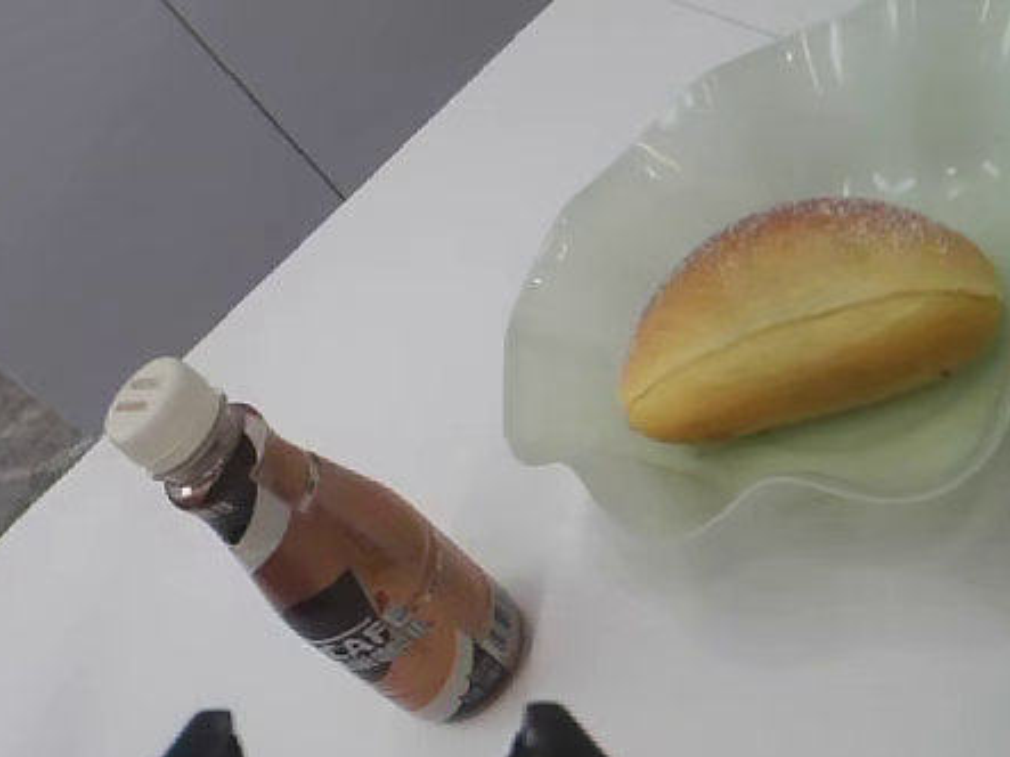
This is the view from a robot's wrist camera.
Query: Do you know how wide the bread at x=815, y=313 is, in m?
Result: Roughly 0.066 metres.
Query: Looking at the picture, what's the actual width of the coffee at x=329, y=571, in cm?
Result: Roughly 4.8 centimetres.
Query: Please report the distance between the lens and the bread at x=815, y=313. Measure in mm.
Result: Roughly 324 millimetres.
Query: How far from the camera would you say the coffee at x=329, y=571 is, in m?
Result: Roughly 0.346 metres.
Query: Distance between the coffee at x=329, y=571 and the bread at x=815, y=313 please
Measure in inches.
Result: Roughly 6.4 inches.
